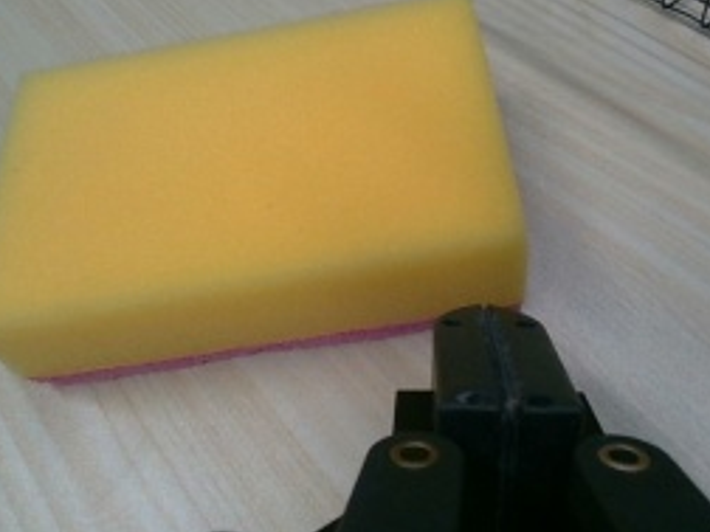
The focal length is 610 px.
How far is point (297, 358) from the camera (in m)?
0.135
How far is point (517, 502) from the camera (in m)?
0.076
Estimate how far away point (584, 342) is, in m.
0.129
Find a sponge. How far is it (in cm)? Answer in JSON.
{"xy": [254, 195], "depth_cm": 11.7}
